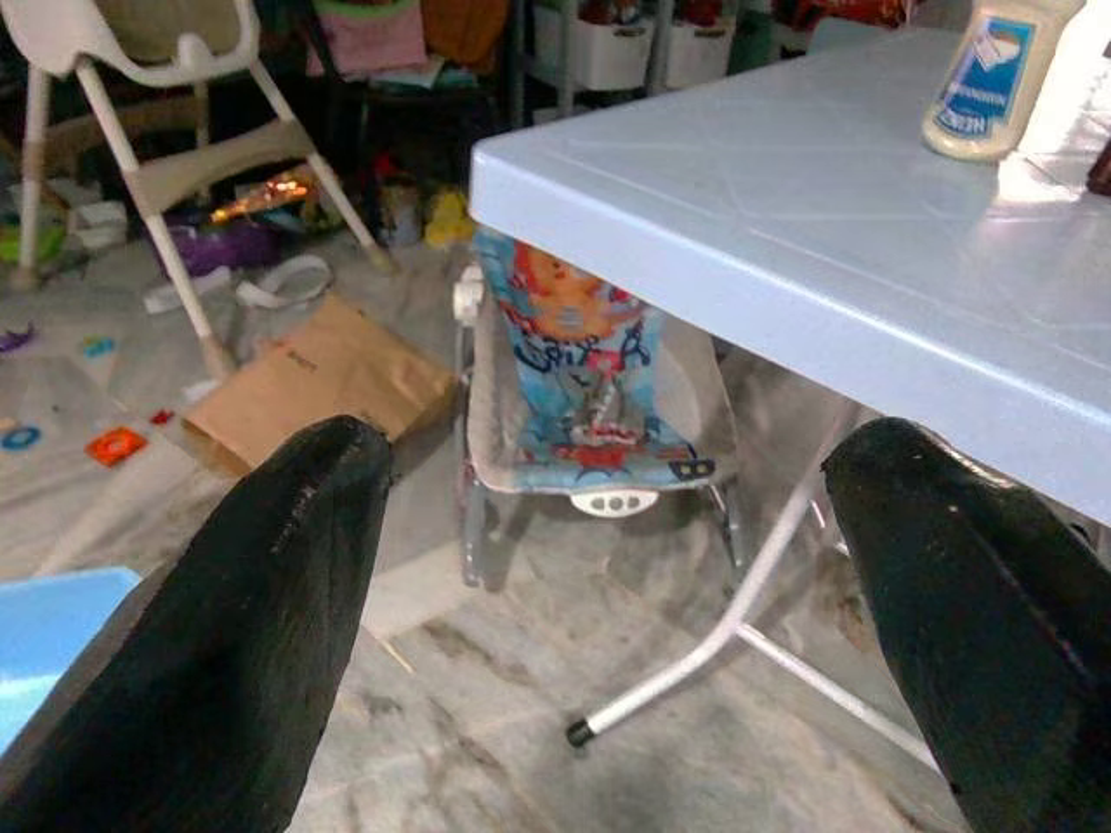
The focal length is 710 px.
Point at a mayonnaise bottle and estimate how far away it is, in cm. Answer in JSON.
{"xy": [978, 117], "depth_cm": 45.3}
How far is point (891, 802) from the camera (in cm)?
84.0
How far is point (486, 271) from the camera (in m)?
1.12
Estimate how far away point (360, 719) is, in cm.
87.1
